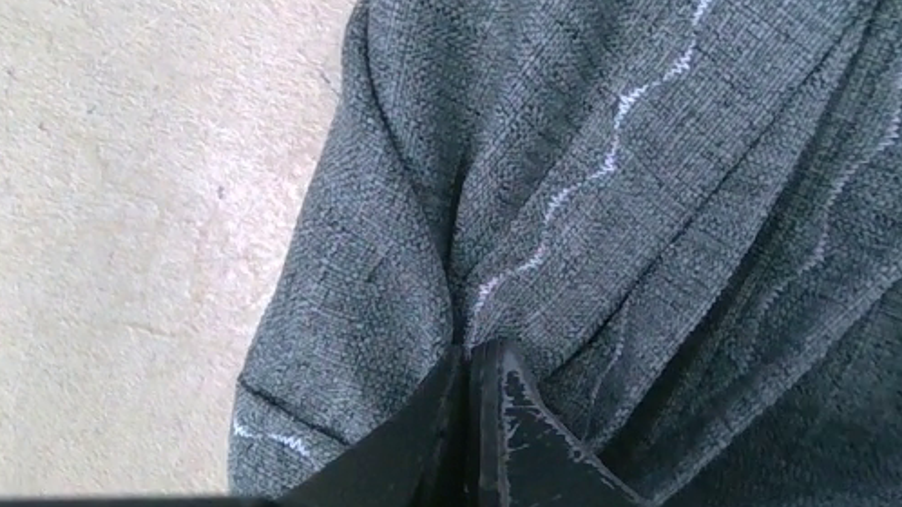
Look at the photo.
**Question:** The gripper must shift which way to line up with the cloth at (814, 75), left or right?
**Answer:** Right

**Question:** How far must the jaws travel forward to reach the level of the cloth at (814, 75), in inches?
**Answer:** About 1.0in

